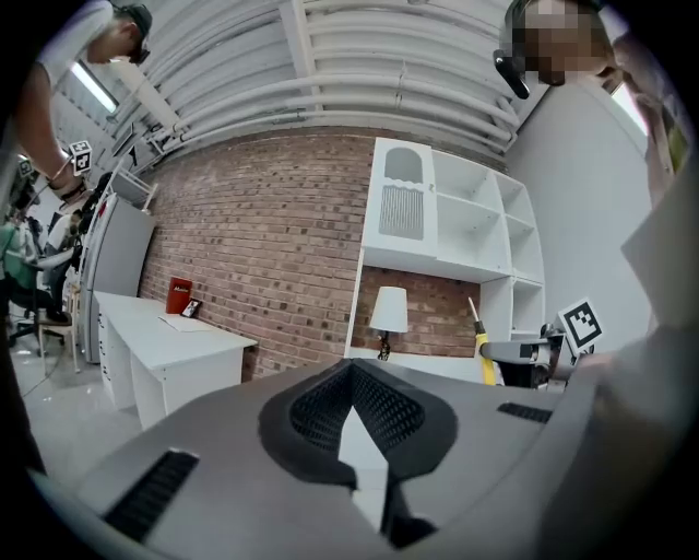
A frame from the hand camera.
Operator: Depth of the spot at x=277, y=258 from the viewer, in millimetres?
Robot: 959 mm, roughly.
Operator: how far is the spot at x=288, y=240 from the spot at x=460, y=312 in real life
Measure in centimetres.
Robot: It comes to 112.7 cm.
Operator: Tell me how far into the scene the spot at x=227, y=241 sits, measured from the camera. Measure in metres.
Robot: It's about 1.001 m away.
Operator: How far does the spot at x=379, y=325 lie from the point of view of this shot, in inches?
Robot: Estimated at 24.3 in.
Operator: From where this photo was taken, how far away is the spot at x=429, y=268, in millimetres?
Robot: About 741 mm from the camera.
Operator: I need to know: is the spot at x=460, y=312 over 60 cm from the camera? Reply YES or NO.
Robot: YES
